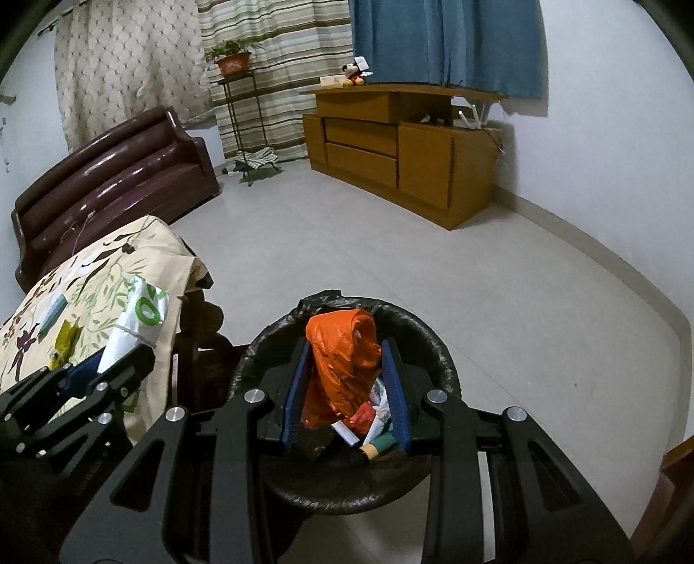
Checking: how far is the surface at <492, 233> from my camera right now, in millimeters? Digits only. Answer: 1228
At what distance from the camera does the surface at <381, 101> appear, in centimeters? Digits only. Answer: 108.8
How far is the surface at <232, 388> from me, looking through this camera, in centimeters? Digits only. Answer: 27.1
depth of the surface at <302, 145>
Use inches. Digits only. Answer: 87.4
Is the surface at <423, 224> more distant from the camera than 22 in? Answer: Yep
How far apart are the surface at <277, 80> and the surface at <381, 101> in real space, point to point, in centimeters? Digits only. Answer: 135.5
